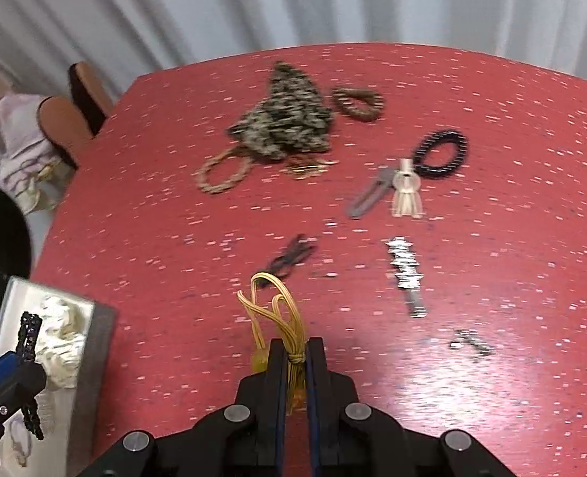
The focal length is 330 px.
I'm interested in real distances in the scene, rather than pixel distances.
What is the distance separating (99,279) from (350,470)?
345mm

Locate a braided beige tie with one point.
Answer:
(222, 173)

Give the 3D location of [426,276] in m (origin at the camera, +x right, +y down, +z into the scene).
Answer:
(0.102, 0.027, 0.233)

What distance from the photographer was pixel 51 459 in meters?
0.228

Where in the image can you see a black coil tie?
(443, 153)

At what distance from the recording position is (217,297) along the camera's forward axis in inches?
10.61

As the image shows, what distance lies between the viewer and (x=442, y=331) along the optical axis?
21.2cm

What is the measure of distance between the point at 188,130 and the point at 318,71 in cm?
17.8

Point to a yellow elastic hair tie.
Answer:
(276,309)

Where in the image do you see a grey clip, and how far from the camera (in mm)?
(371, 194), 274 mm

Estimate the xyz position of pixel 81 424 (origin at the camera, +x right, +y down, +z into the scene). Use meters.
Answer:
(-0.204, 0.171, 0.223)

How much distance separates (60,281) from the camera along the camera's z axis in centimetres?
33.5

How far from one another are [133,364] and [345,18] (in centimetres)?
65.8

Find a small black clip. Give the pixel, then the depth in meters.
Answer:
(294,256), 0.266 meters

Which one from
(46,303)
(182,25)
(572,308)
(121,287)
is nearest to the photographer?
(572,308)

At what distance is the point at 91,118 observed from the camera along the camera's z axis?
2.157 ft

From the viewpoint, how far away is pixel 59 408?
0.254m

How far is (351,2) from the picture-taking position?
50.0 cm

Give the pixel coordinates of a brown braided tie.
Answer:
(358, 103)

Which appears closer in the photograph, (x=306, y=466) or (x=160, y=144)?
(x=306, y=466)

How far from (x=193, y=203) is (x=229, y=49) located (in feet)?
1.886

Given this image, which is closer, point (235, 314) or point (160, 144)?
point (235, 314)

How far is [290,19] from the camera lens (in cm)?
59.6
